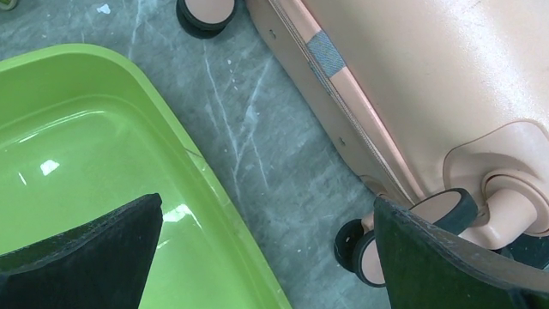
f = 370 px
Dragging both straight at the camera, does the wheel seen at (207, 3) reach it before the luggage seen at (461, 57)?

No

The luggage would fall on which page of a book spread, left or right, if the image is printed mirrored?

Left

When passing the wheel over to the luggage, does the object travel leftward in the photo?

No

Which side of the photo, bottom or top, should a crop start from so that the wheel disappears before the luggage?

Top

Suppose a grasp at the current spot misses the wheel. Seen from the camera, which side of the wheel did the empty grasp land on, left or right?

Right

